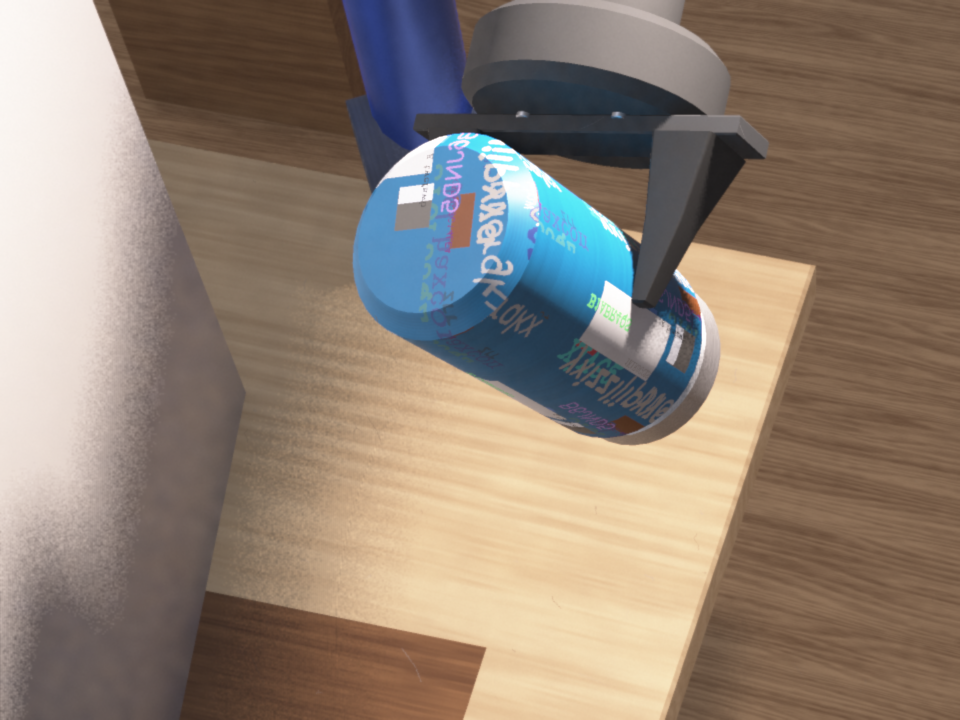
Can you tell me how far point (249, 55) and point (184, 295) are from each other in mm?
1457

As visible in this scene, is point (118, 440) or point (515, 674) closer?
point (118, 440)

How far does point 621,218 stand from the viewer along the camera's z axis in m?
2.33

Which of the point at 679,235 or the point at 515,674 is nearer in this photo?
the point at 679,235

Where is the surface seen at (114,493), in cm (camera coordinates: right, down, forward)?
(-15.5, 5.7, 88.8)

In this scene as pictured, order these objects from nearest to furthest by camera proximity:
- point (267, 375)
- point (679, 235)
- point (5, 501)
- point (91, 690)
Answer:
1. point (679, 235)
2. point (5, 501)
3. point (91, 690)
4. point (267, 375)

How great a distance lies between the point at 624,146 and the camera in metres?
0.63

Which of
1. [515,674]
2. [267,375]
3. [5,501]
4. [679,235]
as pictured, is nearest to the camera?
[679,235]

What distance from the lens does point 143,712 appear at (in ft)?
3.04

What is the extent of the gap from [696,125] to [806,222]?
5.624 feet

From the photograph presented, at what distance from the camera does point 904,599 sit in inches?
79.03

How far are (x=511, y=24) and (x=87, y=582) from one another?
0.35 m

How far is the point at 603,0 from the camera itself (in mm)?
627

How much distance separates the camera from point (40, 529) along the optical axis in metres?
0.81

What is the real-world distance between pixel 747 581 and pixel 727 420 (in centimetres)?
103.4

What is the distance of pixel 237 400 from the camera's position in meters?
1.07

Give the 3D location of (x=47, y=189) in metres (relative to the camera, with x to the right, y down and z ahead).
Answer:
(-0.168, -0.066, 0.812)

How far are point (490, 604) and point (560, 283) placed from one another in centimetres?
43.5

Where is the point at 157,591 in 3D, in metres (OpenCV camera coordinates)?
(-0.146, 0.105, 0.945)

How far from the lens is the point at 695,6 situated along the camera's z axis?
2510 millimetres

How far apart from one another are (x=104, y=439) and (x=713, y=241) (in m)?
1.49

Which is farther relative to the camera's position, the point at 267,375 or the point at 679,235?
the point at 267,375

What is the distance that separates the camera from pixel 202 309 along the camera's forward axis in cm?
101.0
